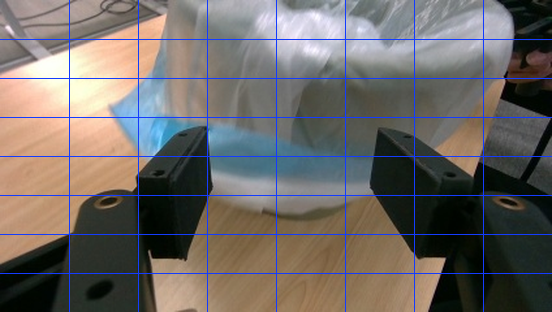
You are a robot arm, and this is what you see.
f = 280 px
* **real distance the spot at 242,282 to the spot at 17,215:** 22.9 cm
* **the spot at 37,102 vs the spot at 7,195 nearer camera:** the spot at 7,195
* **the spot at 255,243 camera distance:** 27.5 cm
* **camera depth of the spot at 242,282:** 25.2 cm
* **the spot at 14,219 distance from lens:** 27.0 cm
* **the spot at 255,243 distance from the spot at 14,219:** 23.3 cm
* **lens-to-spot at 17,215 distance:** 27.2 cm
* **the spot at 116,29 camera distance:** 169.6 cm
